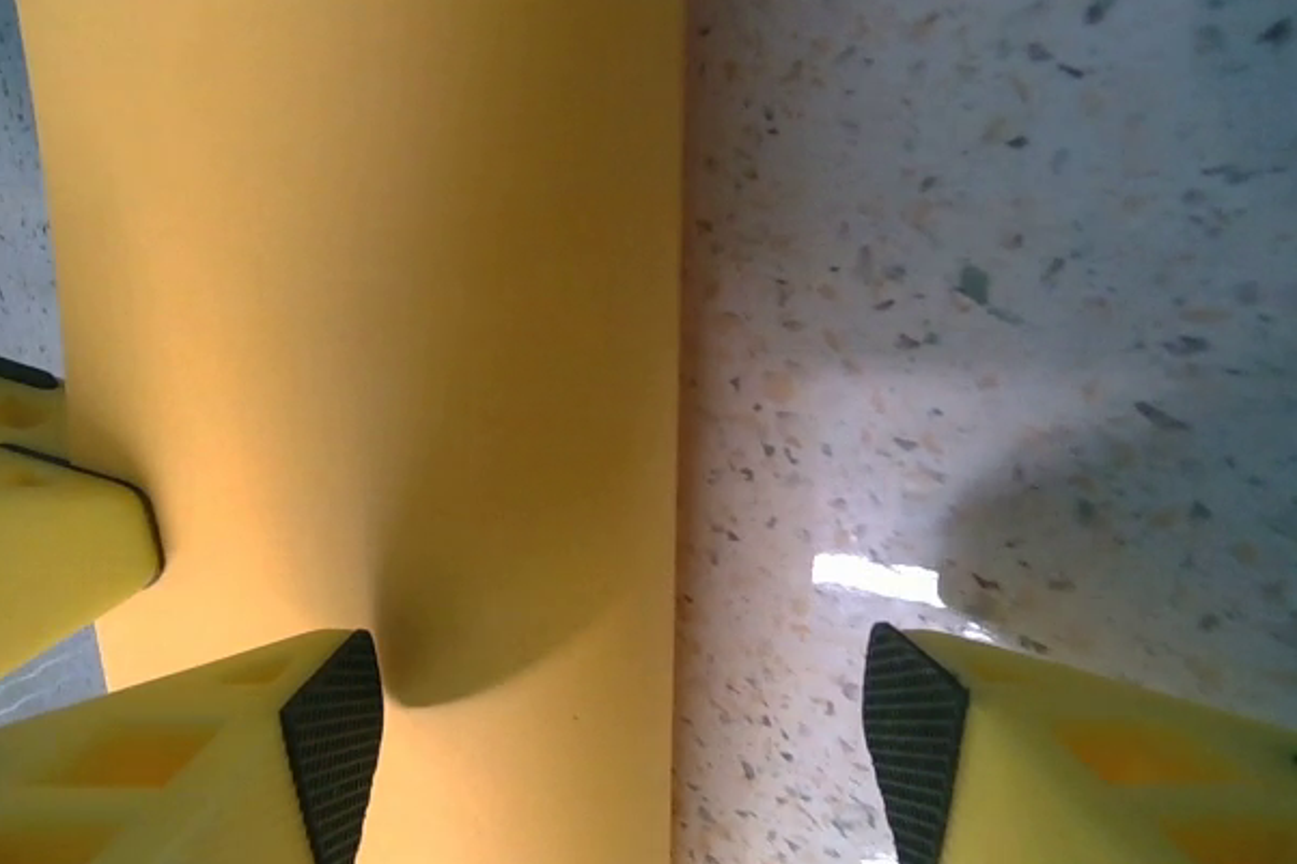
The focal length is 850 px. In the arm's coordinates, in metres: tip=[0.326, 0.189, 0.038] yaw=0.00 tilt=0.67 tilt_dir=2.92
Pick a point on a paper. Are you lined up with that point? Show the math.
Paper: at (350, 218)
Where the gripper would land, going straight down: (755, 554)
Offset right in the image ~ -0.023 m
Offset up in the image ~ 0.049 m
Image right, in the arm's axes = (cos(yaw), sin(yaw)) = (cos(0.00), sin(0.00)) = (1.000, 0.000)
Image up, in the arm's axes = (-sin(yaw), cos(yaw)) = (0.000, 1.000)
Move = offset right * image right + offset up * image up = -0.023 * (1.000, 0.000) + 0.049 * (0.000, 1.000) = (-0.023, 0.049) m
New position = tip + move = (0.326, 0.189) + (-0.023, 0.049) = (0.303, 0.238) m
Distance to move = sqrt((-0.023)**2 + 0.049**2) = 0.054 m
Lined up (within 0.02 m)? 0.054 >= 0.02, so no
